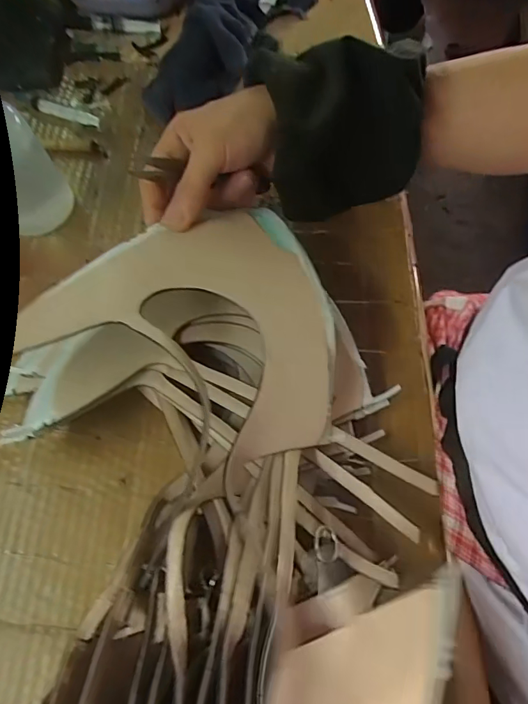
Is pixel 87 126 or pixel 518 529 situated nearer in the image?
pixel 518 529

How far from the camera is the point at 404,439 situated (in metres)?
0.339

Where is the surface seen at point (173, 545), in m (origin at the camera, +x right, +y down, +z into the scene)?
(-0.046, 0.099, 0.249)

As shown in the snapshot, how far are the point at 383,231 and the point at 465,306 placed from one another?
91mm

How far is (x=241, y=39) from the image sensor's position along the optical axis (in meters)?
0.473

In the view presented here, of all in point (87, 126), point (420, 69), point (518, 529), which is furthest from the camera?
point (87, 126)

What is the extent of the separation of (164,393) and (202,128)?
0.176 metres

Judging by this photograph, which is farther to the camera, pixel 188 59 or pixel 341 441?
pixel 188 59

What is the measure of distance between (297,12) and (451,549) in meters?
0.535

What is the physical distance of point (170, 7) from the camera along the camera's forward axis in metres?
0.532

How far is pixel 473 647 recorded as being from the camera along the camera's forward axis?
30.3 centimetres

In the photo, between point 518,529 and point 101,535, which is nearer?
point 518,529

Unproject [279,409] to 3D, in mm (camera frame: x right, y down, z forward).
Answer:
(9, 35, 296)

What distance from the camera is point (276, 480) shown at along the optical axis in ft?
0.941

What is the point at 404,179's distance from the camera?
34.9 cm

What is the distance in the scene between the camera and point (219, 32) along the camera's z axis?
46.1cm

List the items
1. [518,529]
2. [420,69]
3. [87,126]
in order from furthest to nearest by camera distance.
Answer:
[87,126]
[420,69]
[518,529]

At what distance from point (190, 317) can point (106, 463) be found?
0.118 metres

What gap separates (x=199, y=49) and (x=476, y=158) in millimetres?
304

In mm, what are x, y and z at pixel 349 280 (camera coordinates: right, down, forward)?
(70, -58, 396)

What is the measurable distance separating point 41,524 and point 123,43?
1.603 ft

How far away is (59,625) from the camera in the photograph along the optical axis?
0.302 metres

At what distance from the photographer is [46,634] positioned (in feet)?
0.988
